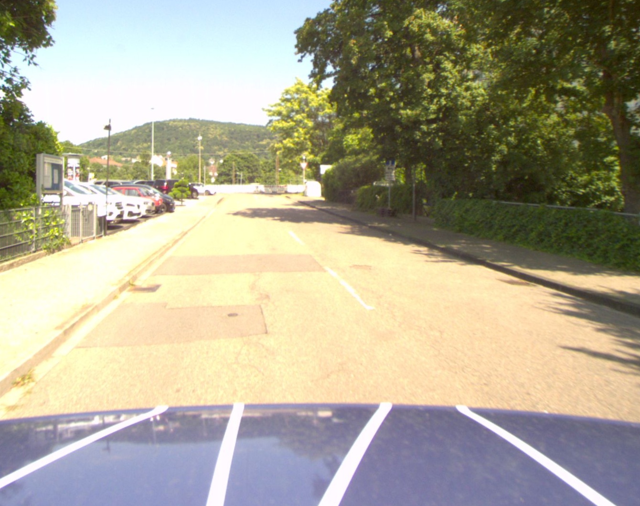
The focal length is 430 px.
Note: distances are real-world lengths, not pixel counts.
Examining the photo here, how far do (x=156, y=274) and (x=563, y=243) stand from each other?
852cm

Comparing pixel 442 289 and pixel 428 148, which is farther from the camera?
pixel 428 148

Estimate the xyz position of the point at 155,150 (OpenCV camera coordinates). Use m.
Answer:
(-19.17, -11.72, 46.82)

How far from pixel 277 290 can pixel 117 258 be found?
12.0 ft

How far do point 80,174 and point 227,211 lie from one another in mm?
26424

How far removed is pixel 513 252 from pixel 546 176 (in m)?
4.29

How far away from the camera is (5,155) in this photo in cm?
700

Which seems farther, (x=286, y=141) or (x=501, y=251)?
(x=286, y=141)

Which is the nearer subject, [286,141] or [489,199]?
[489,199]

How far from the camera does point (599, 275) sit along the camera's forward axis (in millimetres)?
9538

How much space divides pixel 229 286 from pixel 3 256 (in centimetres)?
453

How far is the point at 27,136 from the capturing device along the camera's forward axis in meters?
7.53

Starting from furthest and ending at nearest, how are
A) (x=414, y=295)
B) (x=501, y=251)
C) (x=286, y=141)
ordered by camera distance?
(x=286, y=141)
(x=501, y=251)
(x=414, y=295)

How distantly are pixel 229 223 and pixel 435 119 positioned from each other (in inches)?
356

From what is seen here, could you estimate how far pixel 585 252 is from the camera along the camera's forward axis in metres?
9.89

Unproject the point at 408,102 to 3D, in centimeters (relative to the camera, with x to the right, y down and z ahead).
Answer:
(272, -482, 1414)

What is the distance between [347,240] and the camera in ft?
56.8

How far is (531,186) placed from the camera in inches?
576

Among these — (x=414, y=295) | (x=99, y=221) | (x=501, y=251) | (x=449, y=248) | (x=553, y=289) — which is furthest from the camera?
(x=449, y=248)

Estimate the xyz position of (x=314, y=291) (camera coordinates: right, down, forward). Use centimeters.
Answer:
(-19, 70, 859)

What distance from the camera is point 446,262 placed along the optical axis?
12.7 metres

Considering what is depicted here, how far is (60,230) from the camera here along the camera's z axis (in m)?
8.54

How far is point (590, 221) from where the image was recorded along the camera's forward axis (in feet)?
55.0
